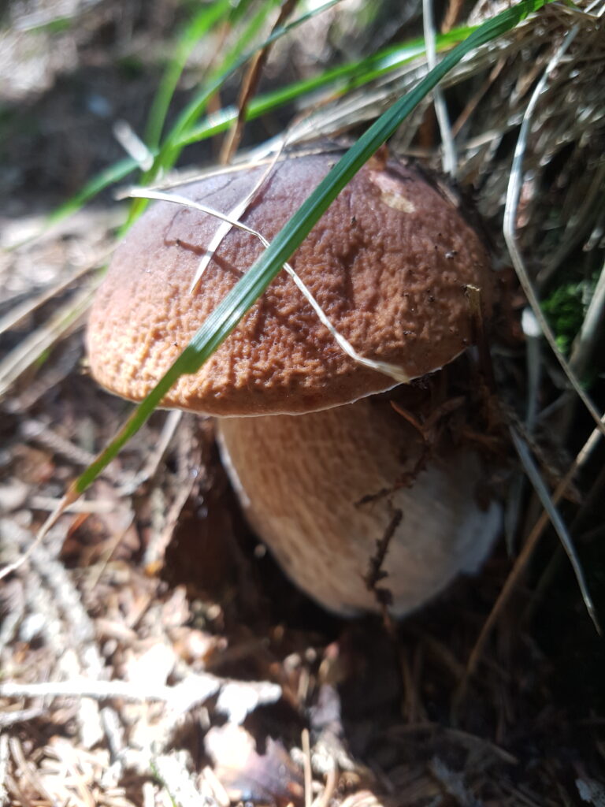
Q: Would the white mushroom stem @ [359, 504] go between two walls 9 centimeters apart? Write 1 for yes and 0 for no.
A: 1
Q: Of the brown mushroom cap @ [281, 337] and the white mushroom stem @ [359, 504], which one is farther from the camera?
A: The white mushroom stem
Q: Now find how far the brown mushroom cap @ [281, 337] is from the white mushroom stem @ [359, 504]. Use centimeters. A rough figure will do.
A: 6 centimeters
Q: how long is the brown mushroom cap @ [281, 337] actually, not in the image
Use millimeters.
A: 77 millimeters
